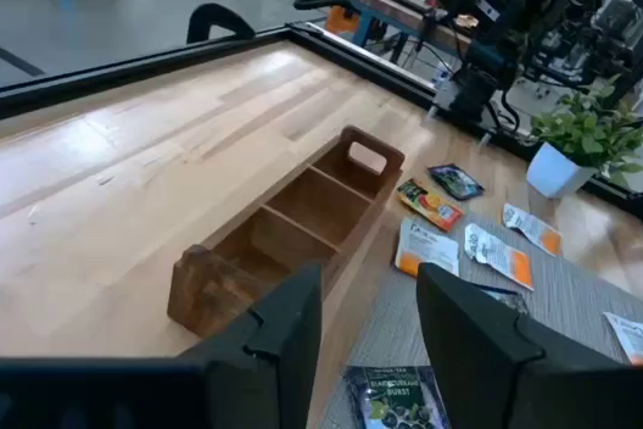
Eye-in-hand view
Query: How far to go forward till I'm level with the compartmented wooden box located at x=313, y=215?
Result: 243 millimetres
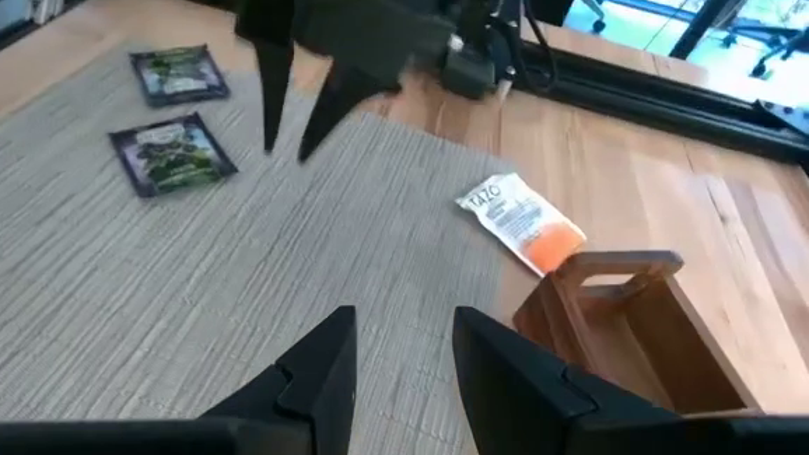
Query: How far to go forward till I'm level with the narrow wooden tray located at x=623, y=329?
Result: 146 millimetres
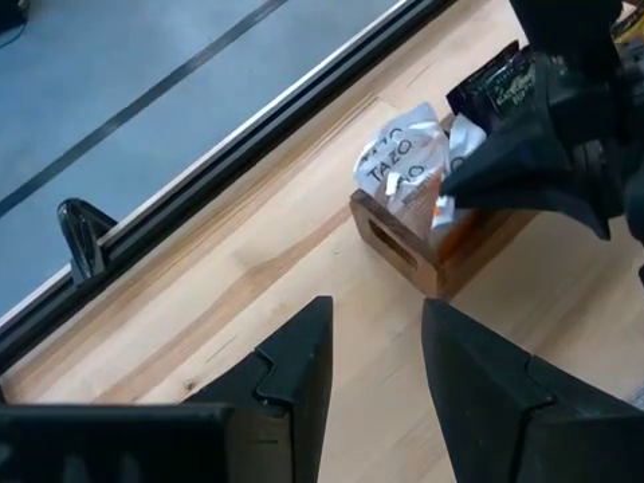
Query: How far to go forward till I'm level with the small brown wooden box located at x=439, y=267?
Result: 132 millimetres
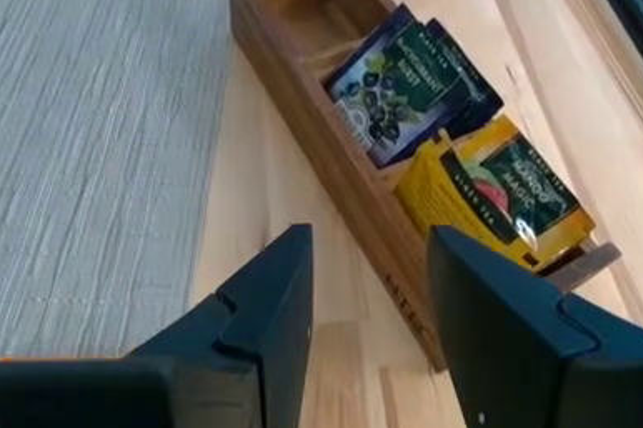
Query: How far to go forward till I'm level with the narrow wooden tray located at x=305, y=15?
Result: 271 millimetres
